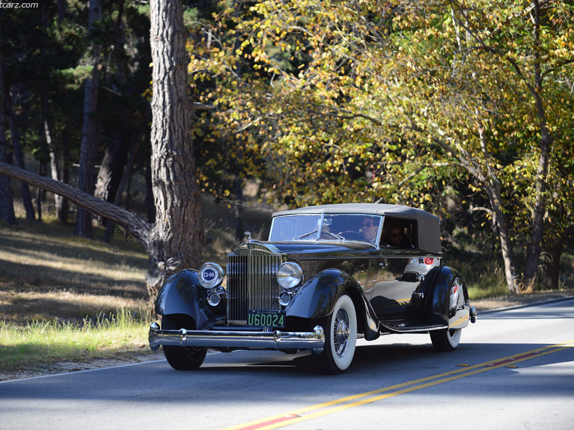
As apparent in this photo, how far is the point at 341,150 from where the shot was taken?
19697 mm

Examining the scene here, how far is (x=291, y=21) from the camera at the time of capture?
18.8 m

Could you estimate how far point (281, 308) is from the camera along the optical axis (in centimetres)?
839

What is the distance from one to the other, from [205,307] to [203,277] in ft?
1.16

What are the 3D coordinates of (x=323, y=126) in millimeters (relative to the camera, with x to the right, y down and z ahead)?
(985, -2379, 19851)

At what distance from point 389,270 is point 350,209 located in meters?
1.04

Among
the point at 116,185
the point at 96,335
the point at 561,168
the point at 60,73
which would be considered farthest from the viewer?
the point at 116,185

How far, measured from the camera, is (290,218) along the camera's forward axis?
1044 centimetres

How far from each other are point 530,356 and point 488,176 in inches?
458

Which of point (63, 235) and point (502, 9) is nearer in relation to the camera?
point (502, 9)

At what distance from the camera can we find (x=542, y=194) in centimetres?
2130

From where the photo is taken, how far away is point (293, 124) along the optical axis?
1960 cm

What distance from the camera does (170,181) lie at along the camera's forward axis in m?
14.8

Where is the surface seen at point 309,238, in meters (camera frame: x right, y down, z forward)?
(0.30, 0.32, 10.06)

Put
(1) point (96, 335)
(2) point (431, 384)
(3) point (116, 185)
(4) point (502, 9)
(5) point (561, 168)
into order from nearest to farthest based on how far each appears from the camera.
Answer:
(2) point (431, 384)
(1) point (96, 335)
(4) point (502, 9)
(5) point (561, 168)
(3) point (116, 185)

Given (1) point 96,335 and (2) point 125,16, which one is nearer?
(1) point 96,335

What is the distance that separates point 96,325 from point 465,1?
1223 cm

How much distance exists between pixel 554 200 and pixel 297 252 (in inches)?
635

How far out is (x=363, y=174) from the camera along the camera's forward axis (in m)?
31.6

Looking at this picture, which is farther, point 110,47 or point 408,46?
point 110,47

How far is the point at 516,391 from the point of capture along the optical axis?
7.38 m

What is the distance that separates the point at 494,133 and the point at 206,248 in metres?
22.7

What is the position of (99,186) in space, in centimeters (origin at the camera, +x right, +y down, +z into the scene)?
(-983, -152, 3847)
